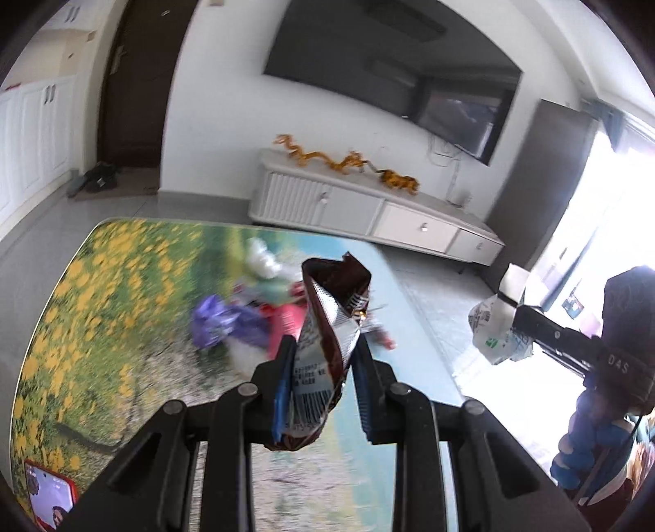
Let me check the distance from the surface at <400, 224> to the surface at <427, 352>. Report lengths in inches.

44.3 inches.

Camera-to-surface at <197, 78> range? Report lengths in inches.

33.8 inches.

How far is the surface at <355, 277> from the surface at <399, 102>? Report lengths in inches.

55.1 inches.

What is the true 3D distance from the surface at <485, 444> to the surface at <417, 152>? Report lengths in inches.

64.3 inches.

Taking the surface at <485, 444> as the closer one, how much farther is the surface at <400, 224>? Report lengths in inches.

51.2 inches.

